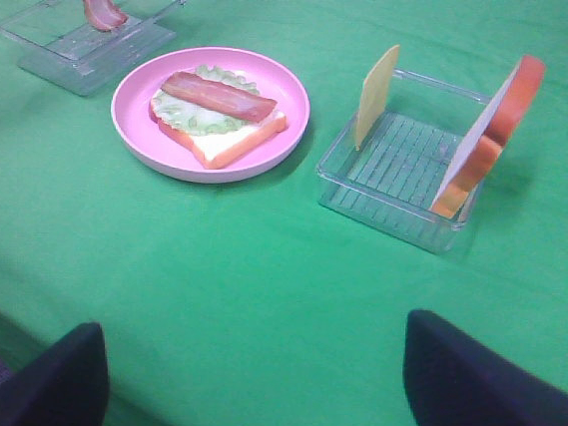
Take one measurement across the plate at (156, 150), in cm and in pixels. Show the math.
Actual span ≈ 20.0 cm
Opposite edges: (112, 114), (308, 114)
Span in the image = 308 − 112 = 196 px
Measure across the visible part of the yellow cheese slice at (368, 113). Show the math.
Actual span ≈ 9.6 cm
Opposite edges: (360, 147), (385, 52)
Span in the image = √((385 − 360)² + (147 − 52)²) = 98 px
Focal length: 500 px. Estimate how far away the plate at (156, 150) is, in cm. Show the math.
Depth = focal length × actual span ÷ span in the image = 500 × 20.0 ÷ 196 = 51.0 cm
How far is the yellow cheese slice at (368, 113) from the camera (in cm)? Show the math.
Depth = focal length × actual span ÷ span in the image = 500 × 9.6 ÷ 98 = 49.0 cm
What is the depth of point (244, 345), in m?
0.38
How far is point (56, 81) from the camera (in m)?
0.58
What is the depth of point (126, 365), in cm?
36.5
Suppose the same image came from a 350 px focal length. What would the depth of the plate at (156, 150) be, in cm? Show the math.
Depth = focal length × actual span ÷ span in the image = 350 × 20.0 ÷ 196 = 35.7 cm
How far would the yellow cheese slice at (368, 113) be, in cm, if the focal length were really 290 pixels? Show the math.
Depth = focal length × actual span ÷ span in the image = 290 × 9.6 ÷ 98 = 28.4 cm
